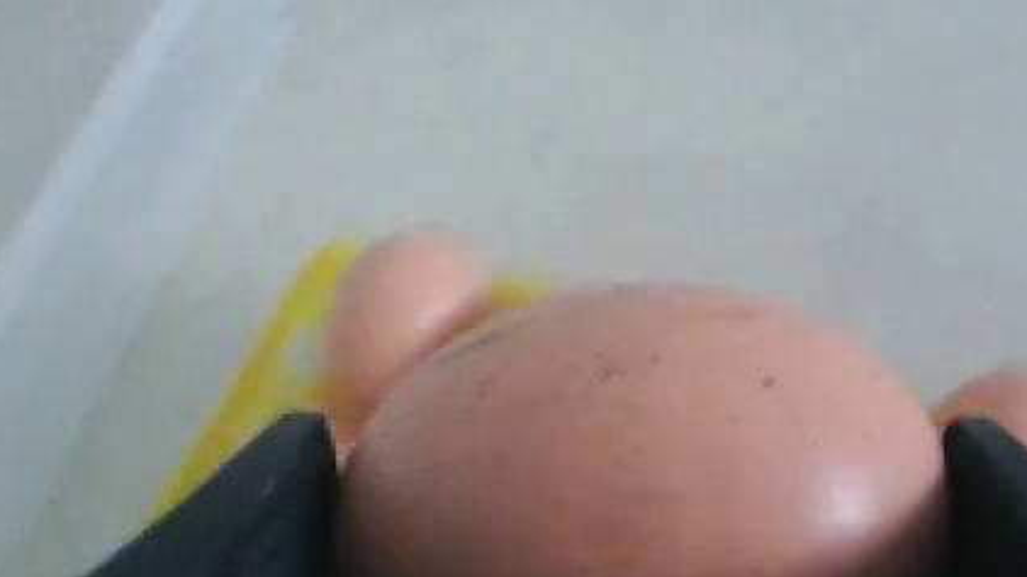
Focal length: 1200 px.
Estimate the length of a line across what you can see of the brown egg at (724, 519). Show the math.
Real size: about 5.2 cm
Opposite edges: (341, 519), (940, 519)
Size in the image = 940 - 341 = 599 px
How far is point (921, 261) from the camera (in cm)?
33.6
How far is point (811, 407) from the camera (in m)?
0.101
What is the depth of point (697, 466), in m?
0.095
